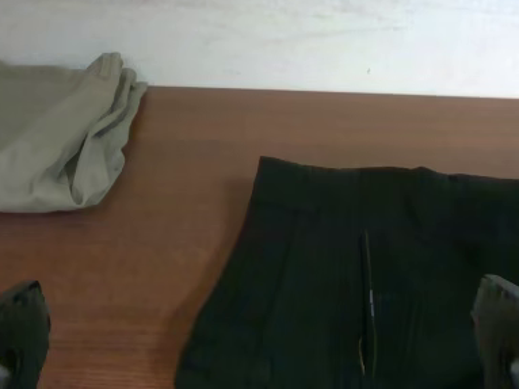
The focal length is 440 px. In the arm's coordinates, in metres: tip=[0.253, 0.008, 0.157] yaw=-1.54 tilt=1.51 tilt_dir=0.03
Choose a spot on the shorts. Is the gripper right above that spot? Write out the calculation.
Shorts: pixel (453, 267)
Spot straight below the gripper: below the picture
Gap right in the picture ≈ 0.153 m
Gap up in the picture ≈ 0.182 m
Picture right, in the arm's axes = (cos(yaw), sin(yaw)) = (cos(-1.54), sin(-1.54)) = (0.031, -1.000)
Picture up, in the arm's axes = (-sin(yaw), cos(yaw)) = (1.000, 0.031)
Move = gap right × picture right + gap up × picture up = 0.153 × (0.031, -1.000) + 0.182 × (1.000, 0.031) = (0.187, -0.147) m
Goal = tip + move = (0.253, 0.008) + (0.187, -0.147) = (0.440, -0.139) m
Distance to move = √(0.187² + (-0.147)²) = 0.238 m
Lined up (within 0.02 m)? 0.238 ≥ 0.02, so no
